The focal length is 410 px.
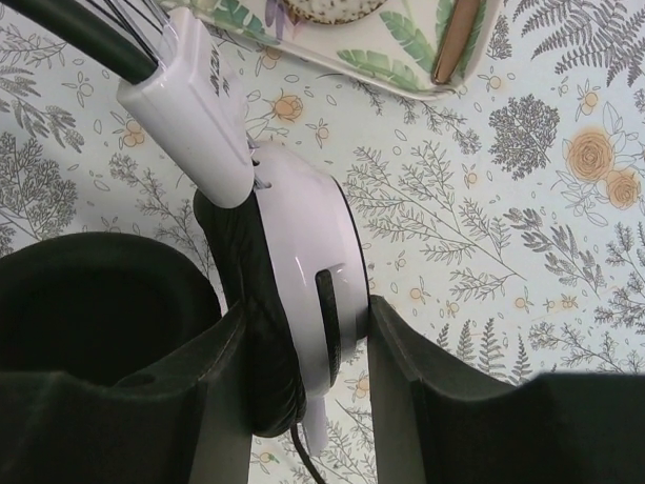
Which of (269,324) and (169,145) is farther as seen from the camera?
(269,324)

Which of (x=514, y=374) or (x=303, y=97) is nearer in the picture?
(x=303, y=97)

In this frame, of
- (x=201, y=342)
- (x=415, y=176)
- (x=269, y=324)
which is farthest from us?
(x=415, y=176)

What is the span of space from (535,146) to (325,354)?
10.68 inches

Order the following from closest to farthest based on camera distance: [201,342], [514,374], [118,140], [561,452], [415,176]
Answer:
1. [561,452]
2. [201,342]
3. [118,140]
4. [415,176]
5. [514,374]

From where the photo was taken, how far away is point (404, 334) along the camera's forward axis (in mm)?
102

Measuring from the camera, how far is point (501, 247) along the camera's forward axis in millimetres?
321

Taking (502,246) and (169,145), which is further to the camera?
(502,246)

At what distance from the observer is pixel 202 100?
96 mm

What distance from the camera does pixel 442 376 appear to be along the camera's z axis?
2.97 inches

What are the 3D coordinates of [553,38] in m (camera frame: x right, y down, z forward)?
(0.175, -0.153, 0.312)

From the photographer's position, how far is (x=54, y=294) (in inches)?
6.50

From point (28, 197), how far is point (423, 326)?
29.2 cm

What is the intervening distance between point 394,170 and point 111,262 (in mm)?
203

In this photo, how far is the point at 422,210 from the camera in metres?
0.31

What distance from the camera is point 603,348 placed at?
34.3cm

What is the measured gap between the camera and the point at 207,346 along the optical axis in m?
0.09

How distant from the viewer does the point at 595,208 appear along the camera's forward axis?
0.33 m

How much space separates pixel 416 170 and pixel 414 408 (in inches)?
10.20

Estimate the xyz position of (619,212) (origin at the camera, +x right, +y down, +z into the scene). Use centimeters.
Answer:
(24.1, -2.4, 33.3)

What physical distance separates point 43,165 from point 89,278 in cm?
15.0

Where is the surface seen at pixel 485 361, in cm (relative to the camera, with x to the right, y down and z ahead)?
(13.1, 9.6, 32.8)

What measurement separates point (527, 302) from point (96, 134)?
1.120 ft
